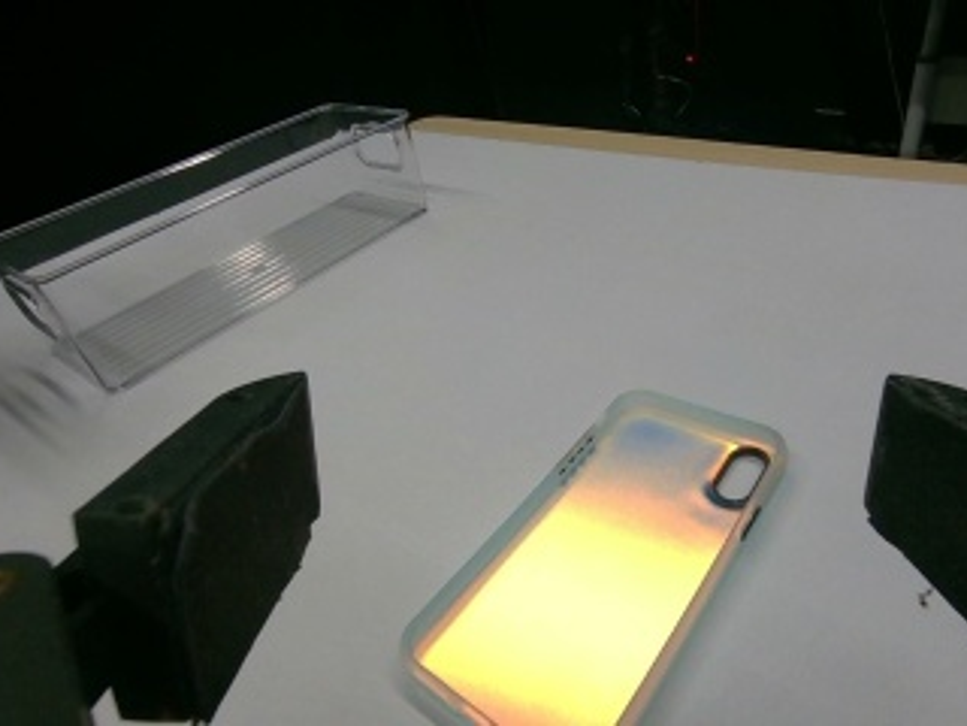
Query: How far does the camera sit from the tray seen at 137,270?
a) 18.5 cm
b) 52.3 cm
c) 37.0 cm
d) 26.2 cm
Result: c)
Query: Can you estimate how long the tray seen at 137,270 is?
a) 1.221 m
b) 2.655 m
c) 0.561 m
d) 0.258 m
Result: d)
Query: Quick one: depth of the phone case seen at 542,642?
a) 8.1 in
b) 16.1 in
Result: a)
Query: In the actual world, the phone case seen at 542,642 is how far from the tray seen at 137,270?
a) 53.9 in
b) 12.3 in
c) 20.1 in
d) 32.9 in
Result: b)
